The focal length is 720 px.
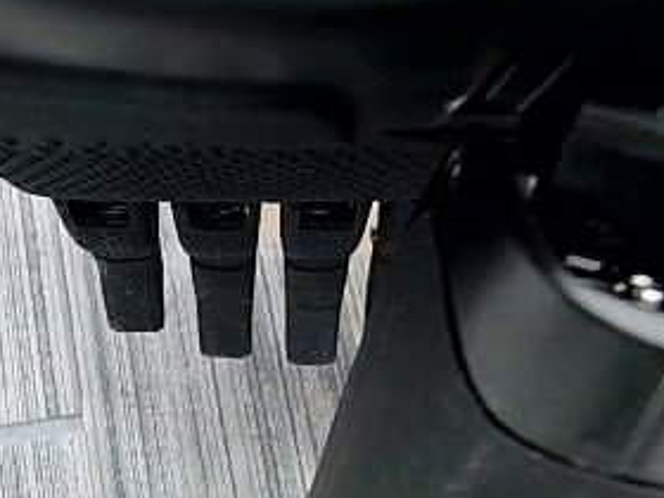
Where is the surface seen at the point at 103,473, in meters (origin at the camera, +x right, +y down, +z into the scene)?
(-0.191, 0.187, 0.578)

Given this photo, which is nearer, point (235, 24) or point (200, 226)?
point (235, 24)

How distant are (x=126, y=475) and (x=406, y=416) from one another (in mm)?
575

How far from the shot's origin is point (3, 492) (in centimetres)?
55.7

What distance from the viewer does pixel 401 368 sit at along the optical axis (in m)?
0.065

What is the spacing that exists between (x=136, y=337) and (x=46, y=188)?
0.560m

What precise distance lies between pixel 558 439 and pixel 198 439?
584mm

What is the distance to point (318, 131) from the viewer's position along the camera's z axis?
2.52 inches

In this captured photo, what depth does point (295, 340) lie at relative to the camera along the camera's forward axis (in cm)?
18.3

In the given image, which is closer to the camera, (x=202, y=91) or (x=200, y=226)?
(x=202, y=91)

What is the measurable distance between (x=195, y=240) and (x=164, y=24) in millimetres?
81

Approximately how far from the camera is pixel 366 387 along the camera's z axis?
0.231 ft

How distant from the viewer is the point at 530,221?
0.191 ft

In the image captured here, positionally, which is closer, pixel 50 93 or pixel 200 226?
pixel 50 93

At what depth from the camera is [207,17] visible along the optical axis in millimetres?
51

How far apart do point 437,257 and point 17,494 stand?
0.597 m

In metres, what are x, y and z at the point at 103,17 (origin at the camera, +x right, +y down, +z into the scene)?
(-0.016, -0.016, 0.051)

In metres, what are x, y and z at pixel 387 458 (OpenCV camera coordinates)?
(0.005, 0.019, 0.066)

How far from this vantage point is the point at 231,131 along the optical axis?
64 millimetres

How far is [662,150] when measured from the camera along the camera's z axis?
58 millimetres

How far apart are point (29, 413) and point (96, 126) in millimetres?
588
